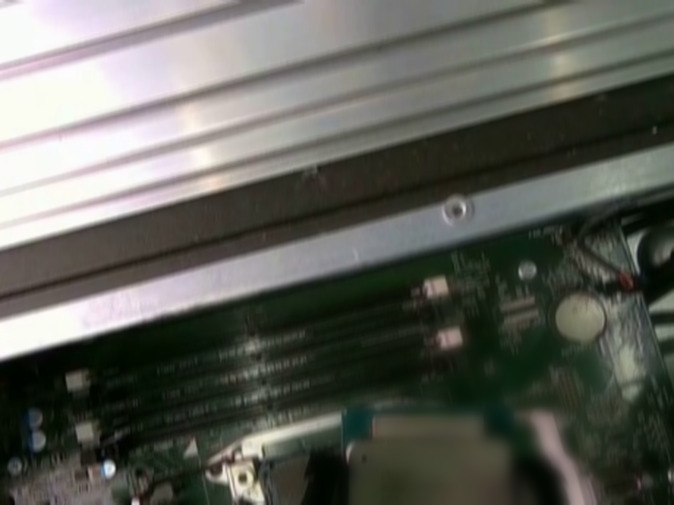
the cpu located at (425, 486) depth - 0.149 m
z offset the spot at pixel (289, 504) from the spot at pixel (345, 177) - 0.121 m
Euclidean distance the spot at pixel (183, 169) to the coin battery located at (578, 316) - 0.192 m
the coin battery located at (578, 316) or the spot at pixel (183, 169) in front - The coin battery located at (578, 316)
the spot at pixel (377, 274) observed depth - 0.244 m
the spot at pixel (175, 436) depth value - 0.249 m
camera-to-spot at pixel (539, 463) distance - 0.139 m
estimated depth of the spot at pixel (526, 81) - 0.269 m
